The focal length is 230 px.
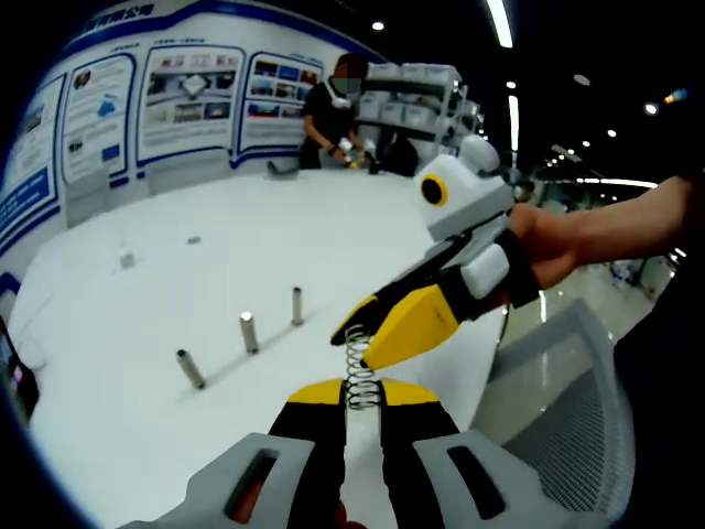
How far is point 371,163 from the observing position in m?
1.527

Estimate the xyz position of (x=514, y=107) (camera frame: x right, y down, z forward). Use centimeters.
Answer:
(333.0, -340.9, 314.0)

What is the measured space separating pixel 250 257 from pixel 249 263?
0.078 ft

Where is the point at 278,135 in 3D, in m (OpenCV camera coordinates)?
(-0.828, -1.435, 2.092)

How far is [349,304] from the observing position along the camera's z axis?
353 millimetres

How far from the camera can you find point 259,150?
79.74 inches

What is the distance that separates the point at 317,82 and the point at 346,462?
3.015 metres

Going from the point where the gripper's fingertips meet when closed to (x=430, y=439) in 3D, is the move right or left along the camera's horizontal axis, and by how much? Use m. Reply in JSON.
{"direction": "right", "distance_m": 0.019}

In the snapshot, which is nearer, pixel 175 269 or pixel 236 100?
pixel 175 269

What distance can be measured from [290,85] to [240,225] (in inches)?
89.30

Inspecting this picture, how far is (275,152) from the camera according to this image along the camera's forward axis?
2.195 m

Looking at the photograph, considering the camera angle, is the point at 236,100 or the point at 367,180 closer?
the point at 367,180

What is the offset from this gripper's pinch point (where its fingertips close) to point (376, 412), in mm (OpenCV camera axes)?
(17, 89, 95)

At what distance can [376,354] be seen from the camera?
0.117m

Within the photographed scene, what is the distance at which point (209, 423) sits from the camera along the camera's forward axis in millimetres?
158

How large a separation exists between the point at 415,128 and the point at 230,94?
71.65 inches

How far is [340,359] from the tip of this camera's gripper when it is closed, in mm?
158

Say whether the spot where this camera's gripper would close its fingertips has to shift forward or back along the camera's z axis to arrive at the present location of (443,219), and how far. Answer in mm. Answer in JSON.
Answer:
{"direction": "forward", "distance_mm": 63}

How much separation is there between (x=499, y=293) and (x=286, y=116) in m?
2.635

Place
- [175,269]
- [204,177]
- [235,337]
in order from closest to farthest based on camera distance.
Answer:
[235,337] → [175,269] → [204,177]

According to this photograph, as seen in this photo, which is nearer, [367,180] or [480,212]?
[480,212]

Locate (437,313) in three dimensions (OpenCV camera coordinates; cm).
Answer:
(4.5, 2.4, 12.1)

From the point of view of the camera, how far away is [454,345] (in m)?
0.308

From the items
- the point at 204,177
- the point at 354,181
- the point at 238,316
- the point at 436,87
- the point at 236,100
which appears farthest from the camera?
the point at 436,87

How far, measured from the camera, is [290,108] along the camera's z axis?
78.79 inches

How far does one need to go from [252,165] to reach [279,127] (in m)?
0.503

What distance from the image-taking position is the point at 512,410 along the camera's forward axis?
8.22 inches
